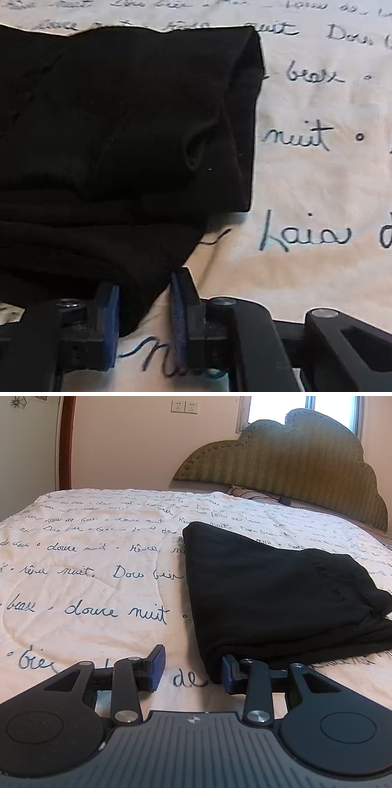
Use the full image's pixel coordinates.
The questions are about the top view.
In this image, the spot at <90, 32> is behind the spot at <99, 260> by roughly 0.135 m.
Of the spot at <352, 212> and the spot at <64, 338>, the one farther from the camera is the spot at <352, 212>.
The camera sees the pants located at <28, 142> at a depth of 0.203 m.
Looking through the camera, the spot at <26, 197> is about 0.180 m away.
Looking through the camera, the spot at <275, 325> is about 0.090 m away.
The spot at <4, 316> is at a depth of 0.155 m.
